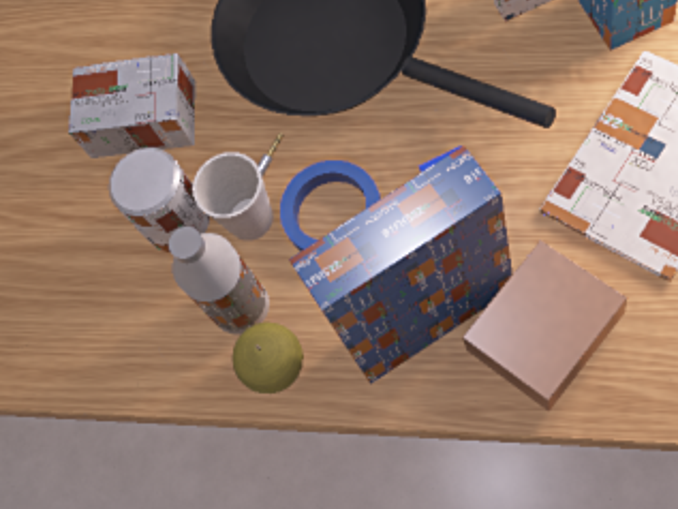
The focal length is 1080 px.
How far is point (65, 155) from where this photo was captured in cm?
121.9

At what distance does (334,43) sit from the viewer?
1.199 m

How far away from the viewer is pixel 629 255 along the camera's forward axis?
1.044 m

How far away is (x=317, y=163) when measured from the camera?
1.127 m

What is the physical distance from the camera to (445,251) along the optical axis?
0.885 m

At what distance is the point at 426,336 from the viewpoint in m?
1.034
